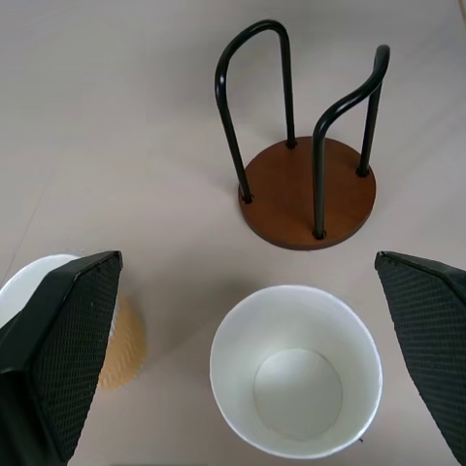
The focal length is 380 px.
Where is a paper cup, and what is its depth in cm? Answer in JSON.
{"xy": [297, 373], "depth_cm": 24.4}
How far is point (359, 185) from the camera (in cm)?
28.8
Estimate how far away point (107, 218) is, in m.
0.338
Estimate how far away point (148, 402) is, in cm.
25.5
